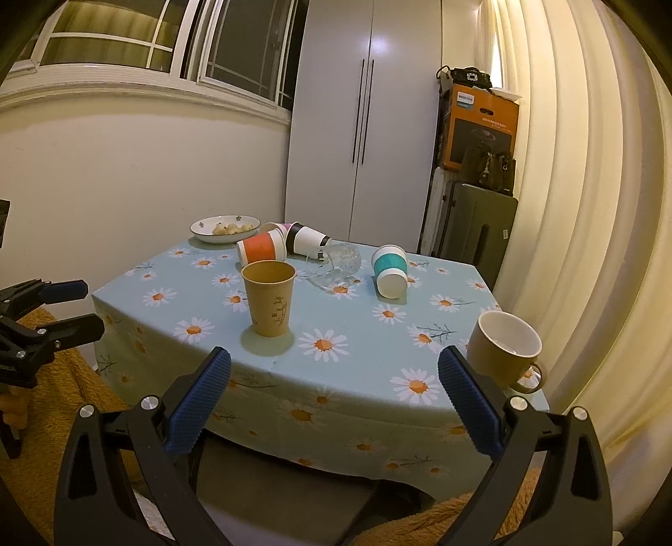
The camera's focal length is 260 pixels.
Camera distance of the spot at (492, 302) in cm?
47.4
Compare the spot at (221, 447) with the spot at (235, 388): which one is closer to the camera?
spot at (235, 388)
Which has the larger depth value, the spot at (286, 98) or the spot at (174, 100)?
spot at (286, 98)
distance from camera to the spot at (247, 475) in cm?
45.7
